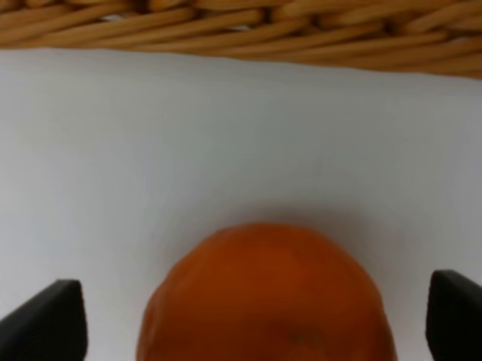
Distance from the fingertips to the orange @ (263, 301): 0.3 centimeters.
